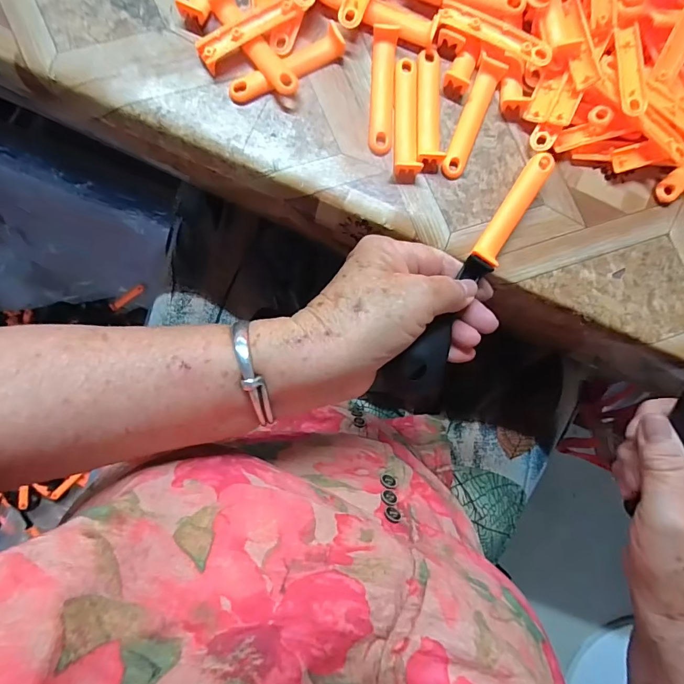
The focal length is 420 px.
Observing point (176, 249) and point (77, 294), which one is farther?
point (77, 294)

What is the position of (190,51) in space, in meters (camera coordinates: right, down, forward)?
(-0.094, -0.180, 0.259)

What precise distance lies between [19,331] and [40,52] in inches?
7.15

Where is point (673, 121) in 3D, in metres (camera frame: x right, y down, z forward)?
(0.208, -0.139, 0.263)

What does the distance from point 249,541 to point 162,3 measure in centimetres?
31.7

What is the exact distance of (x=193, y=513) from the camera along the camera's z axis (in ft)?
0.657

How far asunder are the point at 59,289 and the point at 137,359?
2.445ft

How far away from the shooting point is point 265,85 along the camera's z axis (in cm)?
25.8

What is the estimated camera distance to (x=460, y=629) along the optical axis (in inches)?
7.68

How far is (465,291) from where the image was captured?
0.244 m

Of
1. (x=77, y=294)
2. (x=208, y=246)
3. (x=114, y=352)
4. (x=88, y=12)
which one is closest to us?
(x=114, y=352)

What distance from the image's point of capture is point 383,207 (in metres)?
0.262

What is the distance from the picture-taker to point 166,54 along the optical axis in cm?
25.8

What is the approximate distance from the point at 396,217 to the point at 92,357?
0.185 metres

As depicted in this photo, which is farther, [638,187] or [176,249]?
[176,249]

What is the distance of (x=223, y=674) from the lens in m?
0.142

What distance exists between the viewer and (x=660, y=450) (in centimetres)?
22.5

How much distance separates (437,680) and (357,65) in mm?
340

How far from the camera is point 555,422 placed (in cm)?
42.1

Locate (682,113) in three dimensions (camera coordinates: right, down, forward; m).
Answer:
(0.215, -0.144, 0.265)

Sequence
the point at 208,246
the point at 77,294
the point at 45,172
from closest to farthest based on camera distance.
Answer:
the point at 208,246 → the point at 45,172 → the point at 77,294

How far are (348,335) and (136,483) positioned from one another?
0.128m

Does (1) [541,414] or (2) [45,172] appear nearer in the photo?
(1) [541,414]
